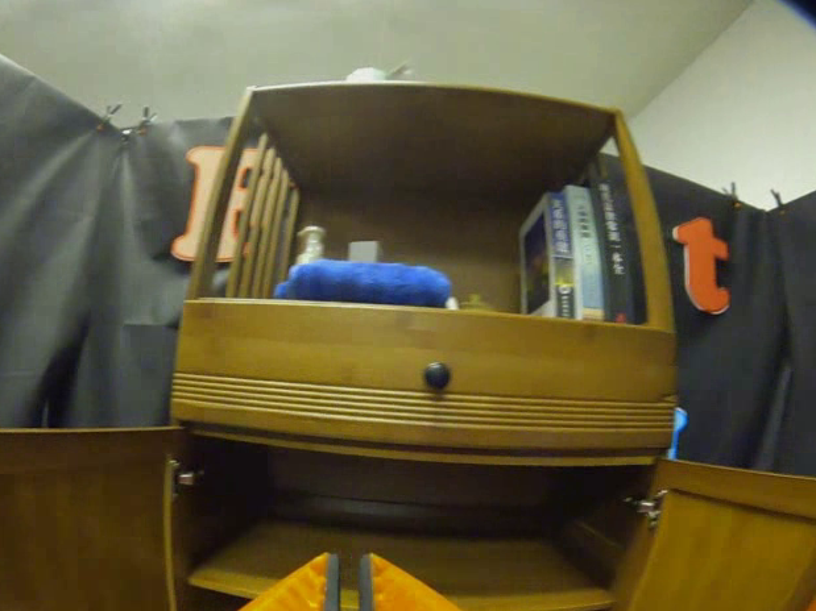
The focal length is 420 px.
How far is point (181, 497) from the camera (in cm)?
42.1
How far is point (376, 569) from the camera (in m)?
0.123
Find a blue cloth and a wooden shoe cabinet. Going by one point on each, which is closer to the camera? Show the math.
Blue cloth: at (365, 282), depth ~ 43.3 cm
Wooden shoe cabinet: at (418, 371), depth ~ 39.2 cm
Compare the depths: 39.2 < 43.3
Closer: wooden shoe cabinet
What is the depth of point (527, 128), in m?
0.519
